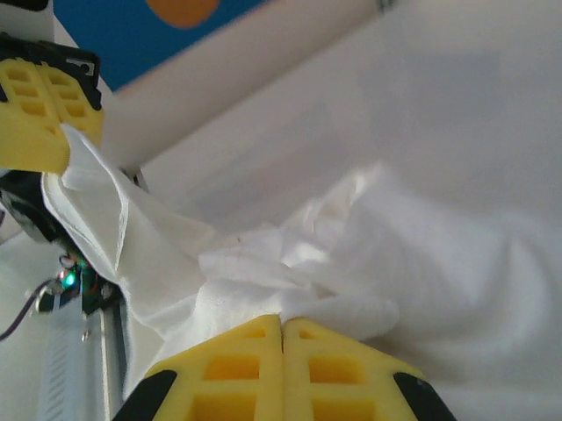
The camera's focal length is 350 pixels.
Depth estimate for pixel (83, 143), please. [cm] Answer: 16.5 centimetres.
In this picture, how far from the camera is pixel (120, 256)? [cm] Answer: 17.1 centimetres.
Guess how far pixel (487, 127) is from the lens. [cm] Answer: 33.9 centimetres.
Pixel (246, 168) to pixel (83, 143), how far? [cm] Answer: 32.2 centimetres.
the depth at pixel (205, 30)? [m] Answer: 0.674 metres.
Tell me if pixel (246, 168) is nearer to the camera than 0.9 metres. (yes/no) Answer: Yes.
